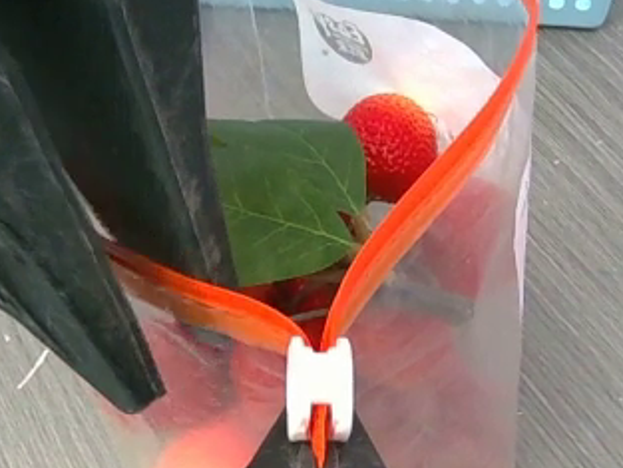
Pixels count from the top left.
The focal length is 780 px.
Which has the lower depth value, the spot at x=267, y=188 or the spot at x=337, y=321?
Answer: Looks like the spot at x=337, y=321.
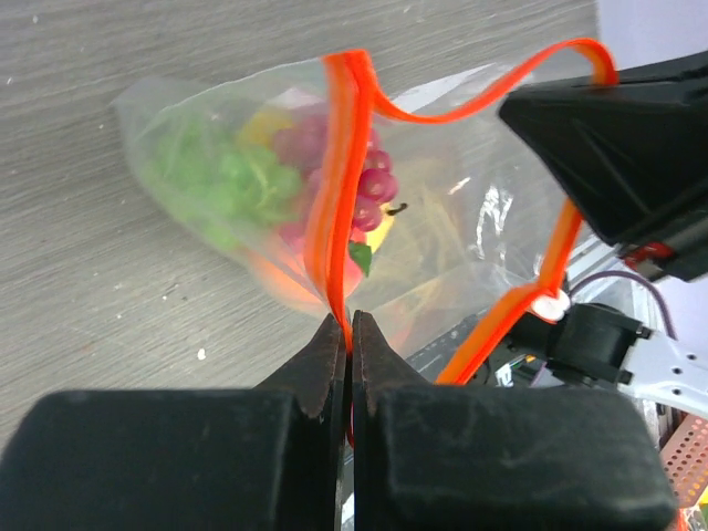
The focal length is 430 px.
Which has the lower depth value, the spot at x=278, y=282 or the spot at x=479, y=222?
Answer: Looks like the spot at x=278, y=282.
